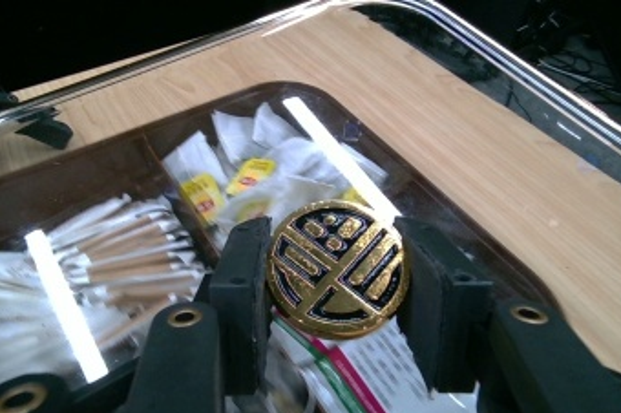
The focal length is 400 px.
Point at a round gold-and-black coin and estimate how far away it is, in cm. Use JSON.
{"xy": [320, 271], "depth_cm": 8.8}
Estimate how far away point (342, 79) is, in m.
0.405
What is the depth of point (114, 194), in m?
0.263
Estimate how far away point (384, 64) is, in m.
0.425
